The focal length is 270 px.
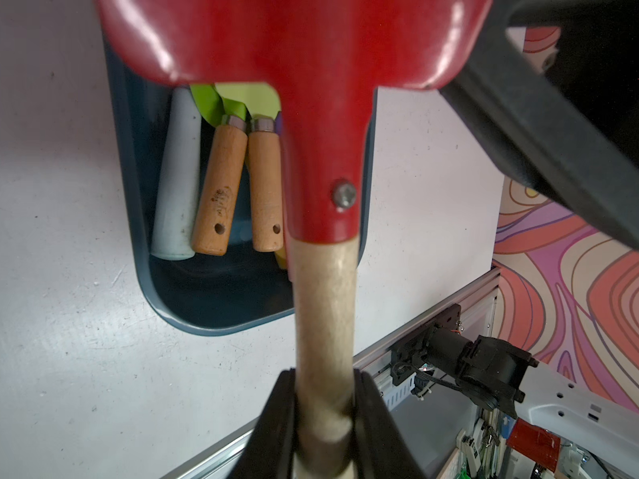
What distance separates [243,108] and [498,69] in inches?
6.25

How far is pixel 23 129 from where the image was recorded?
0.143 meters

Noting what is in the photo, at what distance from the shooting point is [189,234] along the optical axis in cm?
17.0

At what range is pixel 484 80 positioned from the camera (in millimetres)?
66

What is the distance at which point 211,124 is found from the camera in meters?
0.185

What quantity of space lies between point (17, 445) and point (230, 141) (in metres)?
0.222

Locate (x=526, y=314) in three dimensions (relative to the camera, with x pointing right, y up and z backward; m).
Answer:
(0.478, -0.162, -0.617)

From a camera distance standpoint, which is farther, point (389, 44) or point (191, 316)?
point (191, 316)

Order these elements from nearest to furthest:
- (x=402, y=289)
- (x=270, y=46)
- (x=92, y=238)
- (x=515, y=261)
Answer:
(x=270, y=46)
(x=92, y=238)
(x=402, y=289)
(x=515, y=261)

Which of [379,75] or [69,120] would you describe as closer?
[379,75]

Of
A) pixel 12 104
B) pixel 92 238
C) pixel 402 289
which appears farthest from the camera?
pixel 402 289

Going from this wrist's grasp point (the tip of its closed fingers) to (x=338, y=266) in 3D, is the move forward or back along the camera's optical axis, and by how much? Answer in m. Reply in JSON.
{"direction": "back", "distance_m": 0.031}

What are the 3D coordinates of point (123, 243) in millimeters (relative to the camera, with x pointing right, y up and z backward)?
(-131, -3, -180)

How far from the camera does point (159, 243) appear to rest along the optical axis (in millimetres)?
165

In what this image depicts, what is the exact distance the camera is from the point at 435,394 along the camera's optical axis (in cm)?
53.9

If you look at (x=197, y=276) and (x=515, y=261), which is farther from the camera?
(x=515, y=261)

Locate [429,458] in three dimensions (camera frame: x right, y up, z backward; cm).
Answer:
(23.9, -44.8, -58.9)

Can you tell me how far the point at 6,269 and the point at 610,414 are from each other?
0.535 metres

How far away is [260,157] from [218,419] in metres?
0.228

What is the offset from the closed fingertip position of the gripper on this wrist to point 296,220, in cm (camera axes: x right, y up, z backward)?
(-0.6, 5.3, 3.2)

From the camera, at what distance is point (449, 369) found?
41.4 cm

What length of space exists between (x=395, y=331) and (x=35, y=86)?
435mm

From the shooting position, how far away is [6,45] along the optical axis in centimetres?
13.4

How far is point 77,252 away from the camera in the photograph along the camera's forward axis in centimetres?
16.7

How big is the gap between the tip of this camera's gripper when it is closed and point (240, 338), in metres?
0.175

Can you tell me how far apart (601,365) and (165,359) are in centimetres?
76.2

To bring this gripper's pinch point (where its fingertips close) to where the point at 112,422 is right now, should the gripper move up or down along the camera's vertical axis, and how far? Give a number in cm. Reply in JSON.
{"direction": "down", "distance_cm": 7.7}
